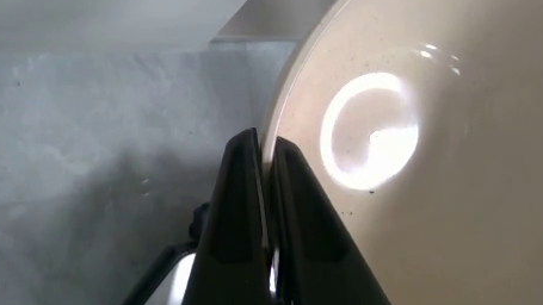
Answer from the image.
Can you tell how far the spot at column 374, row 187 is from the camera in millimetres?

188

Check: the spot at column 128, row 61 nearer than 300 millimeters to camera?

no

What's the spatial distance between the spot at column 374, row 187 and the spot at column 433, row 215 in millimetres?

29

what is distance of the spot at column 481, row 143 to the camera
Report lengths in millimetres.

181

I'd like to know how much farther the spot at column 408, row 81 is than the spot at column 514, row 12 from where the camera is. Report lengths in millimetres.

25

how far away is the spot at column 433, row 215 from the camera in this shot
Report lengths in millimetres.

183

